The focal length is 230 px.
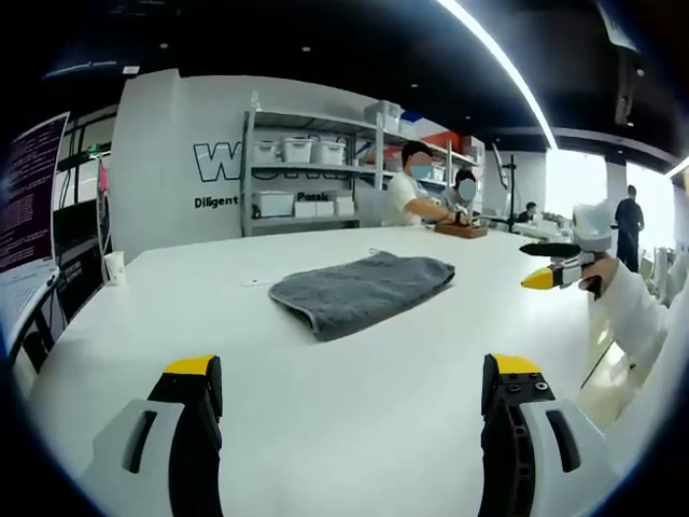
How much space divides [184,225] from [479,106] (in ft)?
16.303

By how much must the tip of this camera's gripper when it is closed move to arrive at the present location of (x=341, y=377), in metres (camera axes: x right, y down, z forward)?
(-0.006, 0.085, 0.109)

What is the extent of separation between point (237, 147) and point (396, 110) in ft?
6.967

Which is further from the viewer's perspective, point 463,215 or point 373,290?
point 463,215

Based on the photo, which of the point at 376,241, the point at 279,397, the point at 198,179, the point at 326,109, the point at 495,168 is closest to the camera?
the point at 279,397

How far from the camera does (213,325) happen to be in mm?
308

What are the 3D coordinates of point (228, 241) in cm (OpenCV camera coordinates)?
(-54.1, -7.2, 92.2)

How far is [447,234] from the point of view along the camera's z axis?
128.0cm

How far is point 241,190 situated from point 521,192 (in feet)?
20.454

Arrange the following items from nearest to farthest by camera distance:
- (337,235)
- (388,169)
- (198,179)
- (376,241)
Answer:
(376,241)
(337,235)
(198,179)
(388,169)

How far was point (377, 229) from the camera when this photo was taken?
1.315 m

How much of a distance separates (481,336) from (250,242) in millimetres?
891

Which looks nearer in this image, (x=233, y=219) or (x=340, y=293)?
(x=340, y=293)

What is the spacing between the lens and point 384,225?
1.707 meters

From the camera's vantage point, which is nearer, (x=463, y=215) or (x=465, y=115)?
(x=463, y=215)

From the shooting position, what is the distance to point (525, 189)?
4428 mm

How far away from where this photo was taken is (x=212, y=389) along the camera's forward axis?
0.277 feet

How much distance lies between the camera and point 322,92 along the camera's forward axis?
2.563m

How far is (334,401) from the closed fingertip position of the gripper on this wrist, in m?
0.120

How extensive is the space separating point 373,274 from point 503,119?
5.078m

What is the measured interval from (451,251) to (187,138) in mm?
2777

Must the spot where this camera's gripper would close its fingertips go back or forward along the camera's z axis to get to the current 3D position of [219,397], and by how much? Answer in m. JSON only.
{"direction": "back", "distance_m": 0.035}

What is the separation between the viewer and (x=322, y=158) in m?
2.211

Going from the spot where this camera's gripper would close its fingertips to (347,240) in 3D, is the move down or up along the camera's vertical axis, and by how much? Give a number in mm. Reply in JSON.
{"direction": "up", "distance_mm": 124}

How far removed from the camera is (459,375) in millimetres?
224

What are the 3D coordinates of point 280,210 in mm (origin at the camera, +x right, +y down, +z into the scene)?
(-742, -510, 2347)

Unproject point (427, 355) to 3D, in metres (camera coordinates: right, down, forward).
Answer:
(0.103, 0.128, 0.267)
